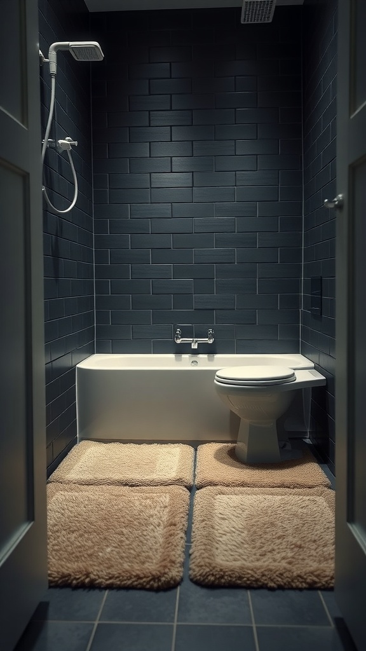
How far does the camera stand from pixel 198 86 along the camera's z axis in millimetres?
4148

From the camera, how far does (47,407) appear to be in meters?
3.03

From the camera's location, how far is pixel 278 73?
4.11 metres

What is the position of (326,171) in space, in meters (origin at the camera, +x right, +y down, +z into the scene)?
(0.87, -0.93, 3.34)

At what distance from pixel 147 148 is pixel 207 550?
9.94 feet

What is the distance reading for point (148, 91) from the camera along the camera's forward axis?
4.16m

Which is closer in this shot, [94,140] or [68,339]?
[68,339]

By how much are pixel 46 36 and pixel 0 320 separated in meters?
2.29

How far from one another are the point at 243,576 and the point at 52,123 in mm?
2611

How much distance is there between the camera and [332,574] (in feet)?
6.68

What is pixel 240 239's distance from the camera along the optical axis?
4.19 meters

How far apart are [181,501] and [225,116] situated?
9.38ft

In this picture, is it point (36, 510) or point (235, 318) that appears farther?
point (235, 318)

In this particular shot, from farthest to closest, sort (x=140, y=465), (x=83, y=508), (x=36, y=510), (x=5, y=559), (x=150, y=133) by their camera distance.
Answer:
1. (x=150, y=133)
2. (x=140, y=465)
3. (x=83, y=508)
4. (x=36, y=510)
5. (x=5, y=559)

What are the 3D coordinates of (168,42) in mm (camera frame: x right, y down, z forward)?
(-112, -2129, 4129)

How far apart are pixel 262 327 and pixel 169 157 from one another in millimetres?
1474

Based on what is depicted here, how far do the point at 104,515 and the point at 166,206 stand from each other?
2.46m

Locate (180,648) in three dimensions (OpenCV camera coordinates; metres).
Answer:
(-0.01, 0.98, 1.67)

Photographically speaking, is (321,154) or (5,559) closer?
(5,559)

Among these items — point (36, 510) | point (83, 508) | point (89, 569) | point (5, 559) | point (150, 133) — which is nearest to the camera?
point (5, 559)

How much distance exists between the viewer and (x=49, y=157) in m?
3.13

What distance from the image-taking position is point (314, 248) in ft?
12.3

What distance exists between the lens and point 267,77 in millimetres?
4117
